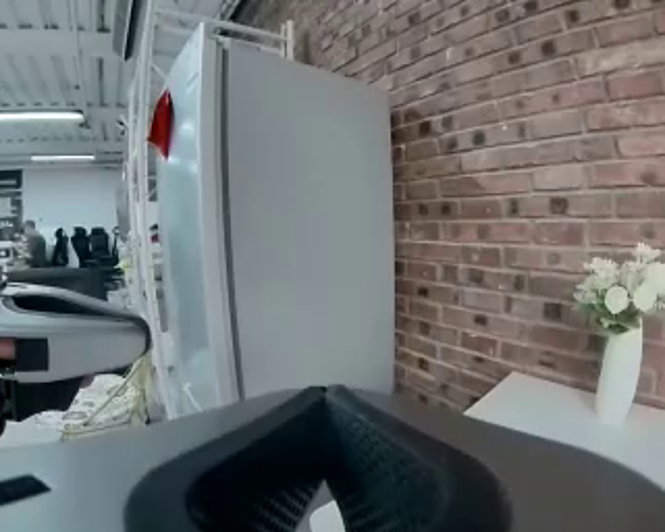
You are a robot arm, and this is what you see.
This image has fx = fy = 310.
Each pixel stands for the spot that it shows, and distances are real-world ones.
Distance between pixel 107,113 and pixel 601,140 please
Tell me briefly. Pixel 107,113 and pixel 601,140 sit about 4851 mm from each other.
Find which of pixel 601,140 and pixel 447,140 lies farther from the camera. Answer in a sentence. Of the pair pixel 601,140 and pixel 447,140, the one farther out is pixel 447,140.
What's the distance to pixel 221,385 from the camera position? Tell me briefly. Pixel 221,385 appears at a camera distance of 581 mm.
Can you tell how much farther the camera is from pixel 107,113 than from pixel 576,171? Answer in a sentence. Pixel 107,113 is farther from the camera than pixel 576,171 by 2809 mm.
